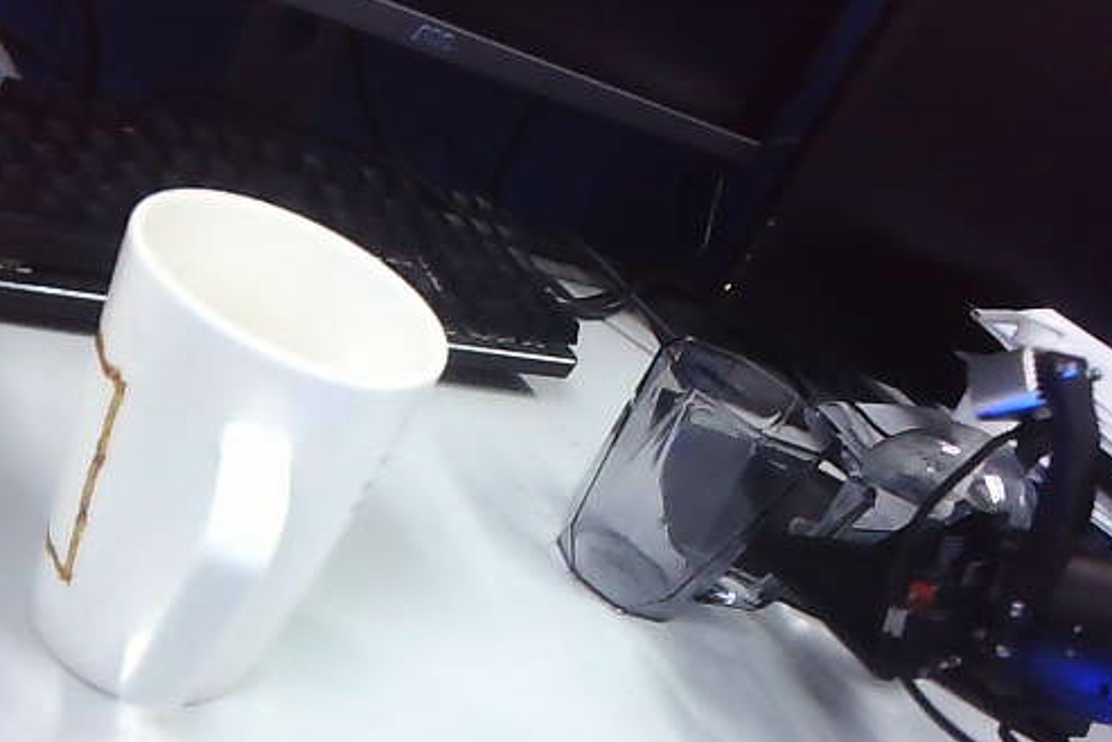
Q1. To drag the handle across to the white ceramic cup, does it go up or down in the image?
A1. up

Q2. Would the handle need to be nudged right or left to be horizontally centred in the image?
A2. right

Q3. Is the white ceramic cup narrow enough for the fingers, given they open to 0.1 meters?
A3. Yes.

